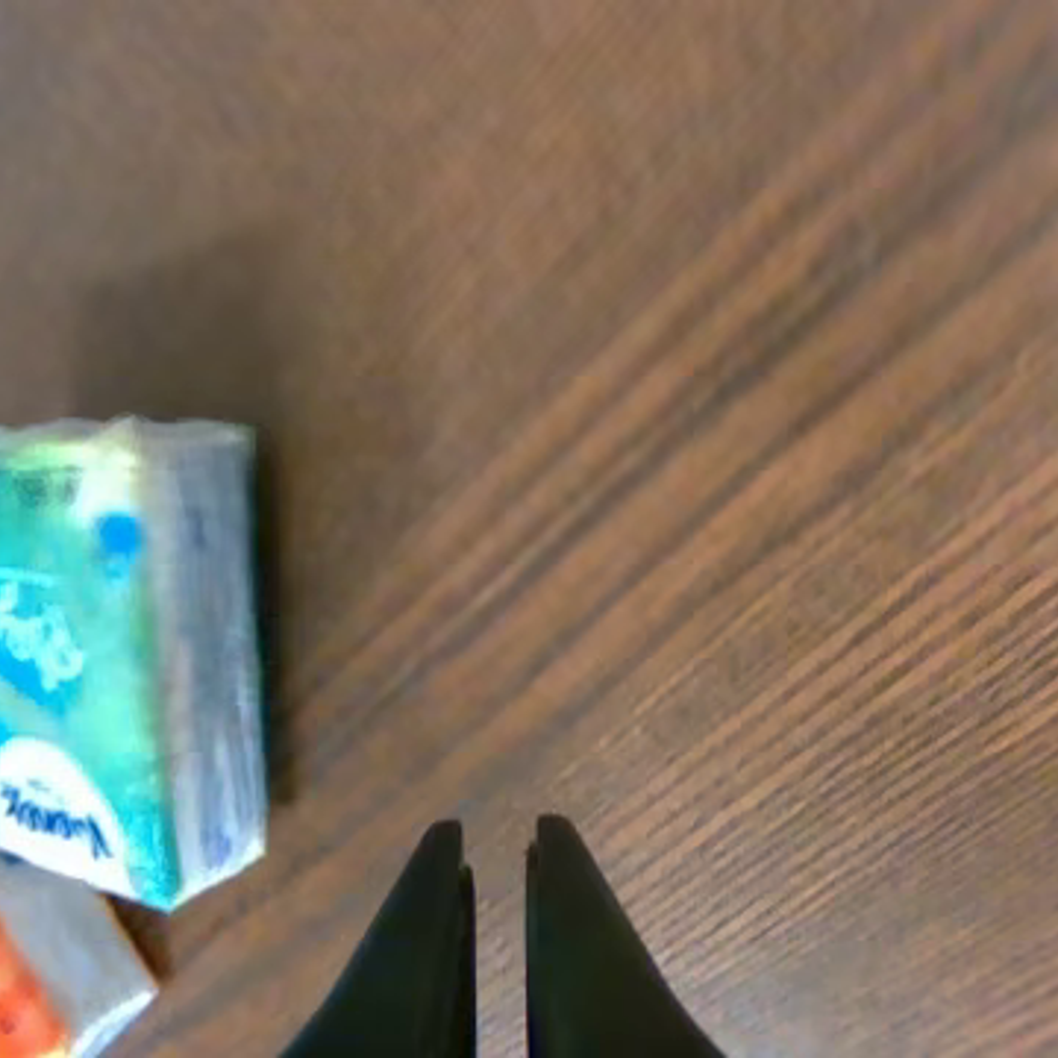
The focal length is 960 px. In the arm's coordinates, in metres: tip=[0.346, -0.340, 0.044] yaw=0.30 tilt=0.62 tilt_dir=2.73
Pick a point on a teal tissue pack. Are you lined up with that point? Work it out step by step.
Teal tissue pack: at (104, 612)
Going straight down, the gripper lands at: (651, 750)
Error right in the picture ≈ -0.075 m
Error up in the picture ≈ 0.018 m
Picture right, in the arm's axes = (cos(yaw), sin(yaw)) = (cos(0.30), sin(0.30)) = (0.955, 0.296)
Picture up, in the arm's axes = (-sin(yaw), cos(yaw)) = (-0.296, 0.955)
Move = error right × picture right + error up × picture up = -0.075 × (0.955, 0.296) + 0.018 × (-0.296, 0.955) = (-0.077, -0.005) m
Goal = tip + move = (0.346, -0.340) + (-0.077, -0.005) = (0.269, -0.345) m
Distance to move = √((-0.077)² + (-0.005)²) = 0.077 m
Lined up (within 0.02 m)? 0.077 ≥ 0.02, so no
